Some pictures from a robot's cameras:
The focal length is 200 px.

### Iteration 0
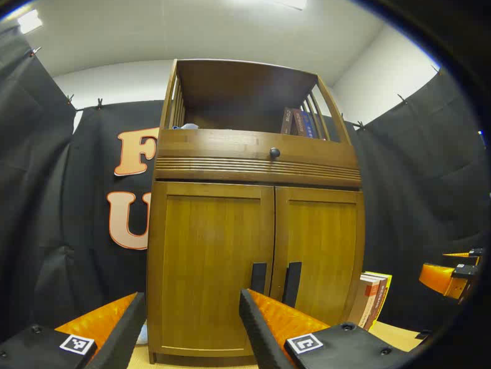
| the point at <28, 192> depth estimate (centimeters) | 44.8 |

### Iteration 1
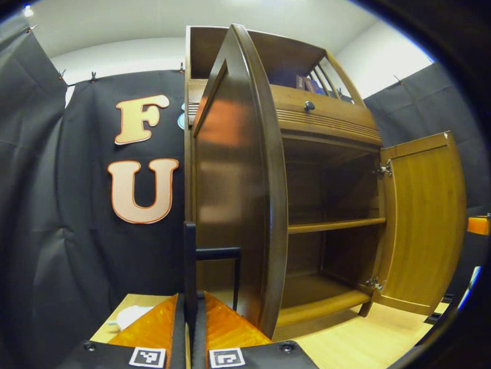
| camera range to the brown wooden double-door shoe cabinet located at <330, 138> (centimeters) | 46.2 |
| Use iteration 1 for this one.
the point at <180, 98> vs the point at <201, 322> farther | point at <180, 98> |
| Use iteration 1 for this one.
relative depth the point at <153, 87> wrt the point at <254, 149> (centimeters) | 75.0 |
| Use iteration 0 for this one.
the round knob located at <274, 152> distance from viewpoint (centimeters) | 48.1 |
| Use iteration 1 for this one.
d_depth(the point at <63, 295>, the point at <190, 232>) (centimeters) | 31.8 |
